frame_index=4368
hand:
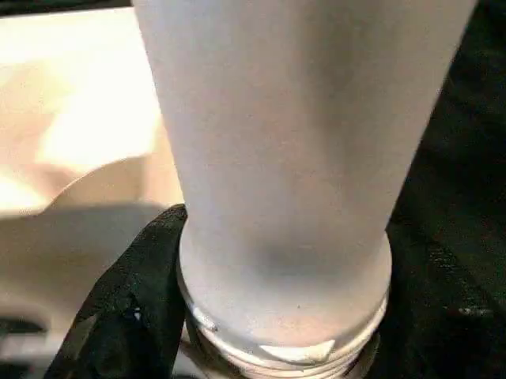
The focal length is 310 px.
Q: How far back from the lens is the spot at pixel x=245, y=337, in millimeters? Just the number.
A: 74
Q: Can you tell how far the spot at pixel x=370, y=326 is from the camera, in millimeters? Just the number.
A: 74
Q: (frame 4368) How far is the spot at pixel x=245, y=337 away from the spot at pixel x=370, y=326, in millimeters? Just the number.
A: 30
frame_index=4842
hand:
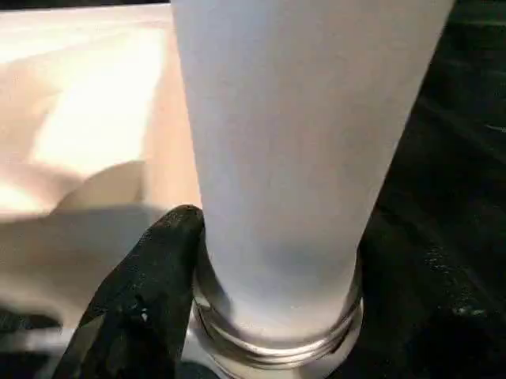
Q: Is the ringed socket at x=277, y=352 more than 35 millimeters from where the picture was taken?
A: Yes
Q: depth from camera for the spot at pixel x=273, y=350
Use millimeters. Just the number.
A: 84
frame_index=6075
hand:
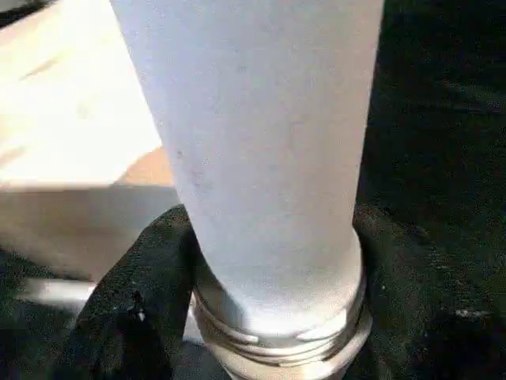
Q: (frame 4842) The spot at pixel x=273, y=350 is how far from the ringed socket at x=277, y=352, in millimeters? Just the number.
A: 1
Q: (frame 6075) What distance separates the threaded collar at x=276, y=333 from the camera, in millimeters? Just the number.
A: 85
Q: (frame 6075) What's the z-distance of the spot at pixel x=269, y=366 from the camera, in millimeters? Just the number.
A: 87
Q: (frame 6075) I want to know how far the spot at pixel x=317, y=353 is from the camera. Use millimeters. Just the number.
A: 86
